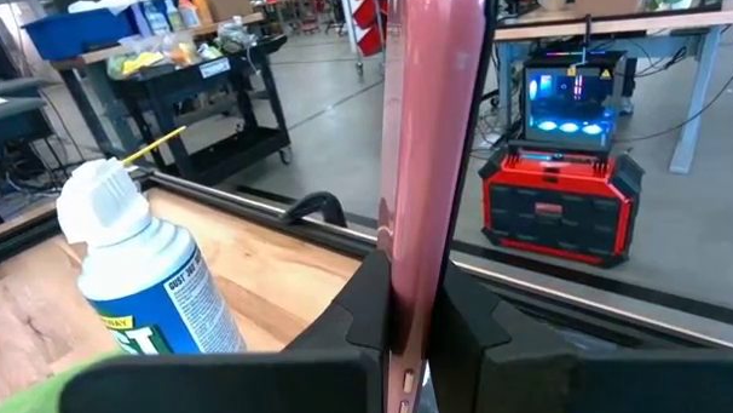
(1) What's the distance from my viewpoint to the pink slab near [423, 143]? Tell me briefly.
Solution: The camera sees the pink slab near [423, 143] at a depth of 5.7 cm.
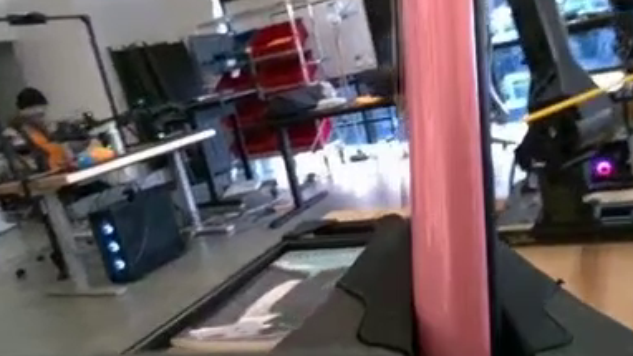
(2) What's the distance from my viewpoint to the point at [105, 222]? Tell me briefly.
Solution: The camera sees the point at [105, 222] at a depth of 372.4 cm.
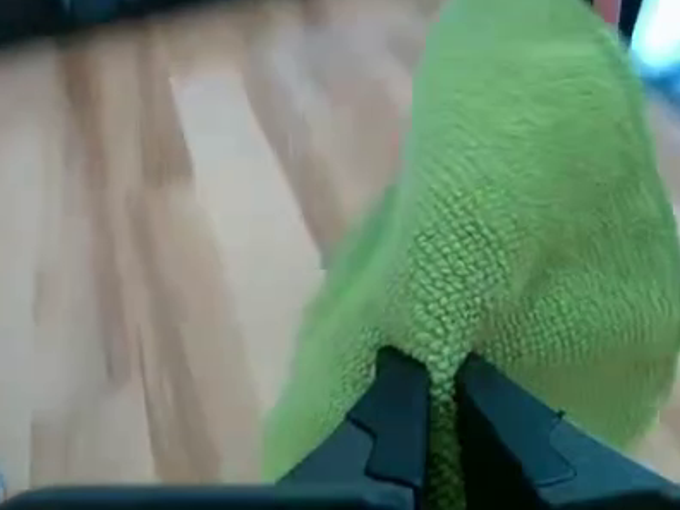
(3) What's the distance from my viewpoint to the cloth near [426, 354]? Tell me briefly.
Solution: The camera sees the cloth near [426, 354] at a depth of 9.2 cm.
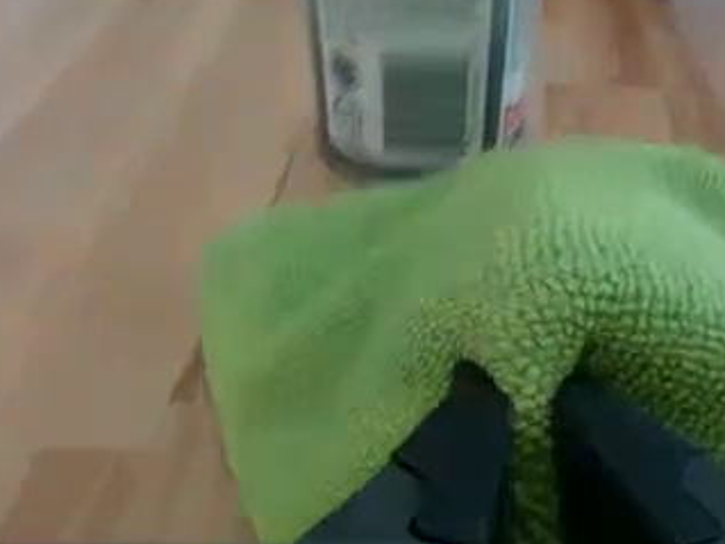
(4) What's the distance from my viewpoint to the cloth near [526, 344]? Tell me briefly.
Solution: The camera sees the cloth near [526, 344] at a depth of 8.9 cm.
